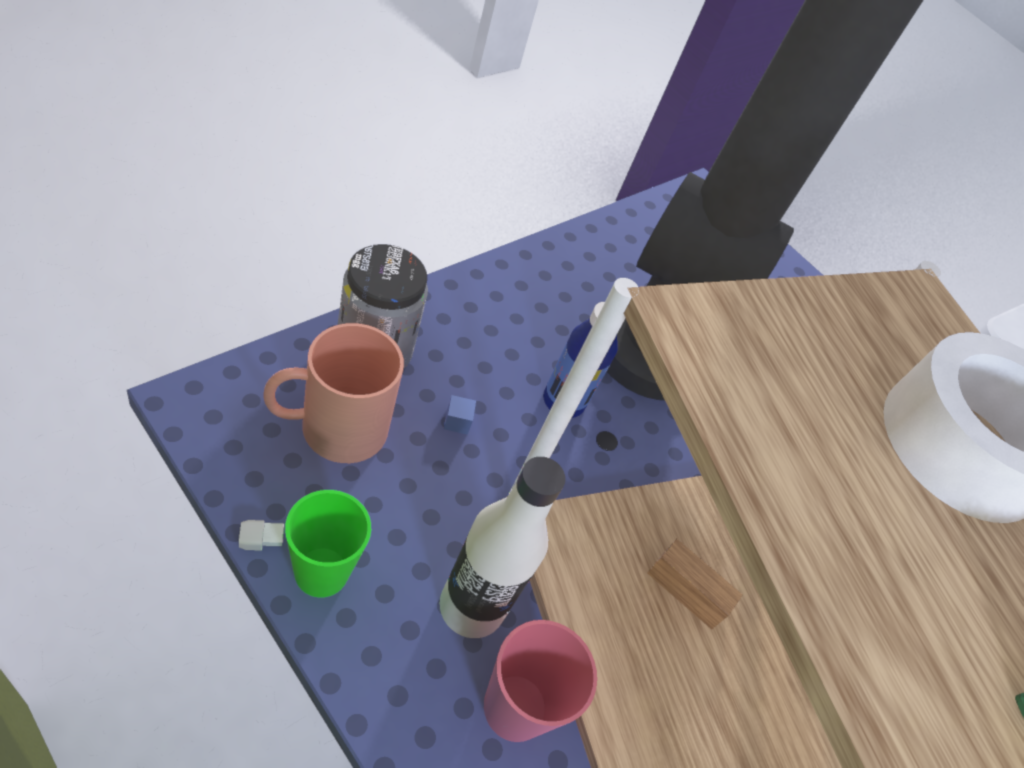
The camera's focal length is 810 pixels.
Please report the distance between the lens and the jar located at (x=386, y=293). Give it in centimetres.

75.5

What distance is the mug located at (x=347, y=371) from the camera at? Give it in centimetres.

79.1

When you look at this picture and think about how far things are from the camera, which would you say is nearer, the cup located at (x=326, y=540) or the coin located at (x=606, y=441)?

cup

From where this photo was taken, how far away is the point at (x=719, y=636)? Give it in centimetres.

74.7

